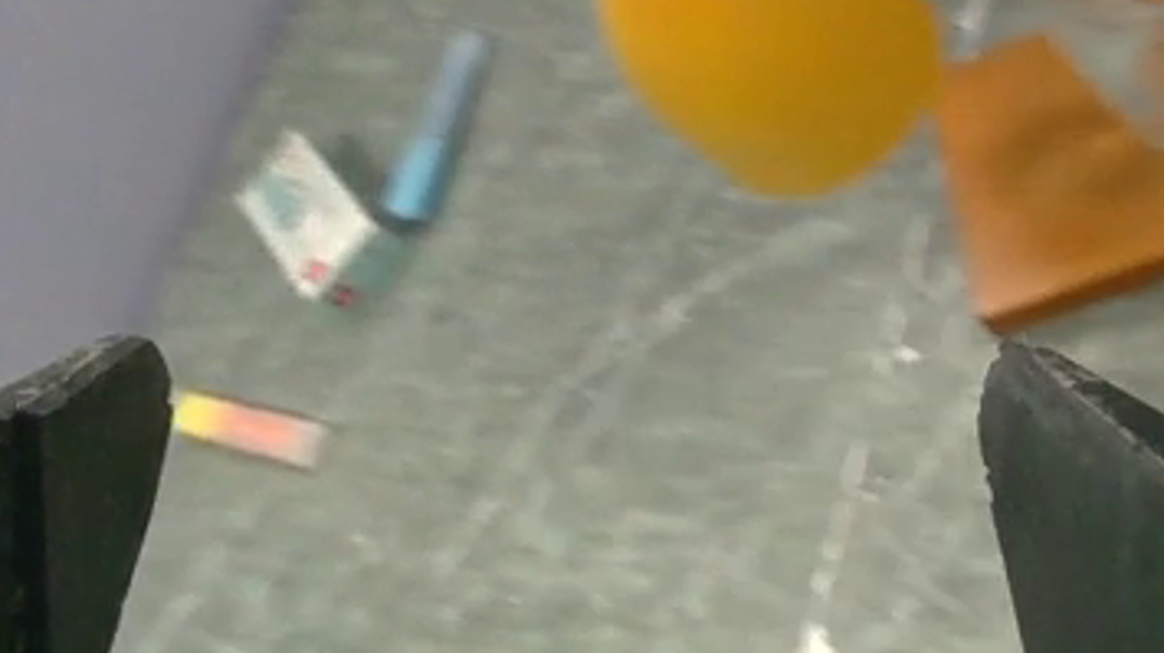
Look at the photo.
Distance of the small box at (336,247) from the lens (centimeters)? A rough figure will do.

approx. 76 cm

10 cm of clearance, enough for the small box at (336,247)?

yes

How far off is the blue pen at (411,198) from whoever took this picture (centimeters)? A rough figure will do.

approx. 78 cm

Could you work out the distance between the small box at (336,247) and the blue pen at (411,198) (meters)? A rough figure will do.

approx. 0.05 m

